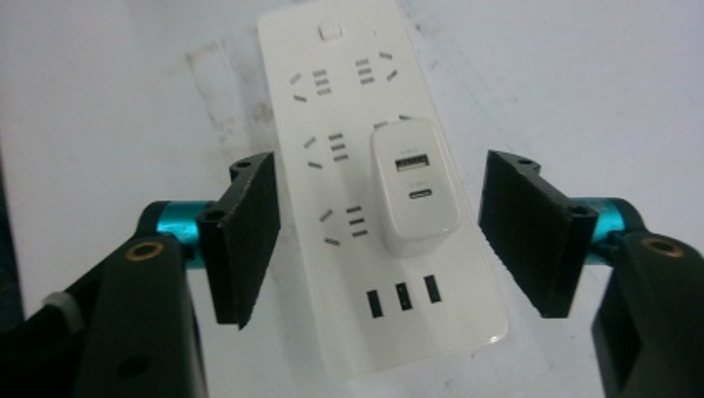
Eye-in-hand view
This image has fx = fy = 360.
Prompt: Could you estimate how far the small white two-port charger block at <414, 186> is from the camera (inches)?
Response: About 5 inches.

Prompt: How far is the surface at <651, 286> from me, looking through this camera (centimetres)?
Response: 6 centimetres, roughly.

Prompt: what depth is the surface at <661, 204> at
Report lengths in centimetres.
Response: Approximately 20 centimetres.

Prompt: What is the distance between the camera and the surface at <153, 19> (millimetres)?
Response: 264 millimetres from the camera.

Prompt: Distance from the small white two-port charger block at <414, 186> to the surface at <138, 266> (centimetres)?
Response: Roughly 9 centimetres.

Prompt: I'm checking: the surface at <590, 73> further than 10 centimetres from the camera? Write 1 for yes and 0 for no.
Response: 1

